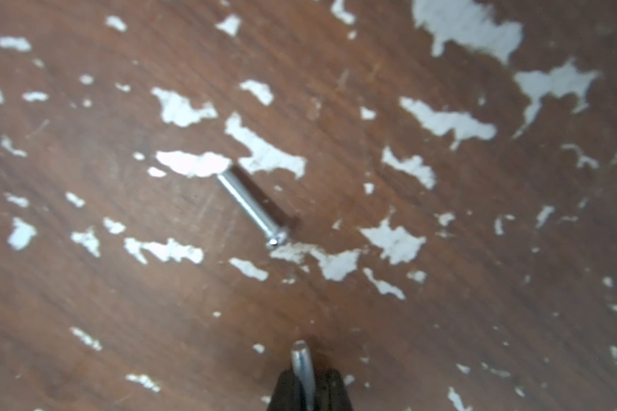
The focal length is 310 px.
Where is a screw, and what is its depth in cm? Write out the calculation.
Location: (276, 232)
Endpoints: (227, 169), (281, 244)
Size in pixels = √((281 − 227)² + (244 − 169)²) = 92 px
Actual size ≈ 2.2 cm
Depth = focal length × actual size / size in pixels = 310 × 2.2 / 92 = 7.4 cm
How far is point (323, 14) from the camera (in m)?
0.070
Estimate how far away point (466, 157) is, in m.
0.078
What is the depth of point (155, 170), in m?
0.081
